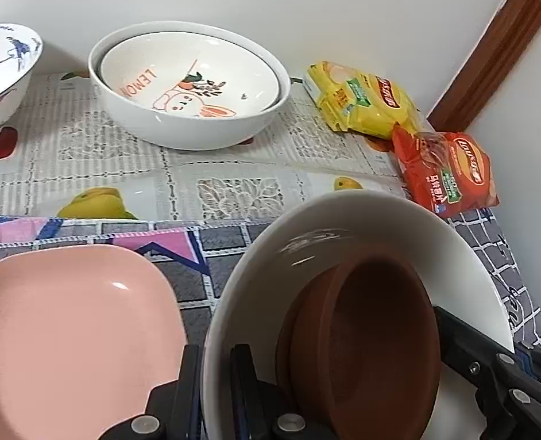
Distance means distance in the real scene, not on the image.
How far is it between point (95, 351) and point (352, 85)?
0.399 metres

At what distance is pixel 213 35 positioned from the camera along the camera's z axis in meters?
0.378

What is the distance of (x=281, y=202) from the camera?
326mm

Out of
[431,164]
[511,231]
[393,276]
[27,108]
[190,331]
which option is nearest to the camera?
[393,276]

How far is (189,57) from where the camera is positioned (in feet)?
1.246

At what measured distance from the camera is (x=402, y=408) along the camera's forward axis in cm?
11.1

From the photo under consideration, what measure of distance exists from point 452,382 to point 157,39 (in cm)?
41.0

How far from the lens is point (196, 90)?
1.220ft

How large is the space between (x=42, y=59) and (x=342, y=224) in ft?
1.325

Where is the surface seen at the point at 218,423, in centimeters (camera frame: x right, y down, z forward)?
(-1.1, 4.9, 7.5)

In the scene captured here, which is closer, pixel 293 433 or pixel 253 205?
pixel 293 433

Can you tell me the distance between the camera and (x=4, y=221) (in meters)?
0.211

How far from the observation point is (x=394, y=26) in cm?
47.0

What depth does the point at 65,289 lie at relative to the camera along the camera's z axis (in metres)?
0.198

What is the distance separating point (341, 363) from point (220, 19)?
411mm

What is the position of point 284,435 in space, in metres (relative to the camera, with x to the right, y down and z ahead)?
(0.005, 0.048, 0.069)

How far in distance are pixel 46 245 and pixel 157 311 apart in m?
0.101

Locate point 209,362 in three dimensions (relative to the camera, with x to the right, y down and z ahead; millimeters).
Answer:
(-14, 34, 79)

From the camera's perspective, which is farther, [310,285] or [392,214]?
[392,214]

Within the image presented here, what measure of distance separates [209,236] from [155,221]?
0.045m

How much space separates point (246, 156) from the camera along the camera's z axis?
1.156ft

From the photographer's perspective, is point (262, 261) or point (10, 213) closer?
point (262, 261)

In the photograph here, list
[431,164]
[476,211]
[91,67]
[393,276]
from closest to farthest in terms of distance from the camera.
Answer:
[393,276] → [91,67] → [431,164] → [476,211]
